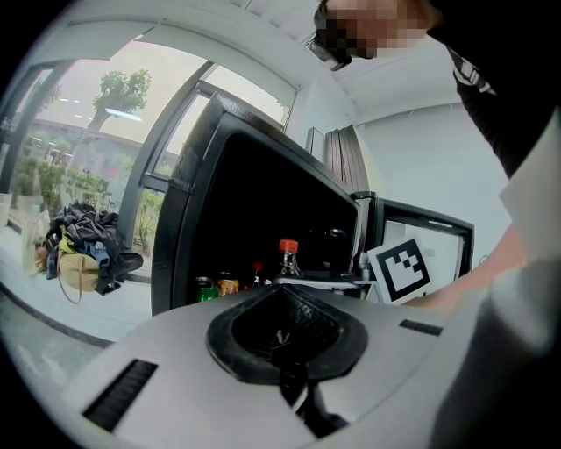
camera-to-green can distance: 9 inches
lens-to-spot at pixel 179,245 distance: 4 inches
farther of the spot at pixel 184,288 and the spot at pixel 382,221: The spot at pixel 382,221
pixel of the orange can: 228,286
